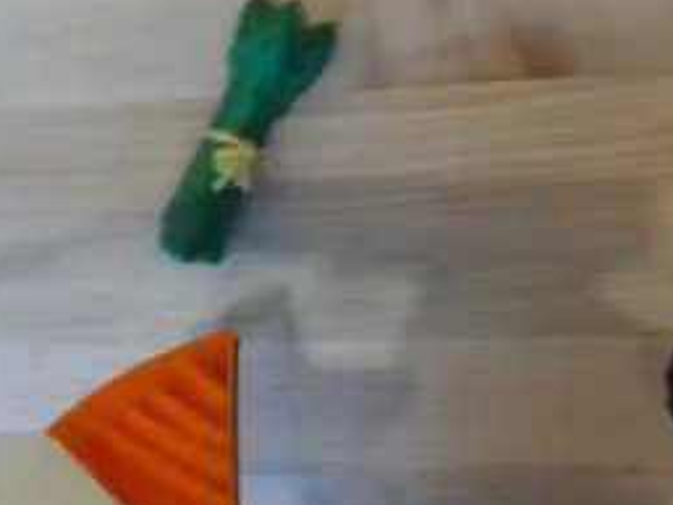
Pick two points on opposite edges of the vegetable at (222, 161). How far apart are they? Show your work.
Actual span ~ 9.7 cm
Opposite edges: (174, 259), (301, 3)
Span in pixels = sqrt((301 - 174)**2 + (259 - 3)**2) = 286 px
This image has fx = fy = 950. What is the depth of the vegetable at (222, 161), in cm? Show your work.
Depth = focal length * actual span / span in pixels = 950 * 9.7 / 286 = 32.2 cm
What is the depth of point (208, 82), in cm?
35.2
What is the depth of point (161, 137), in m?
0.355
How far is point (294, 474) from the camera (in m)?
0.354
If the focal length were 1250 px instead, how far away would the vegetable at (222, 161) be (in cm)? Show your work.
Depth = focal length * actual span / span in pixels = 1250 * 9.7 / 286 = 42.4 cm
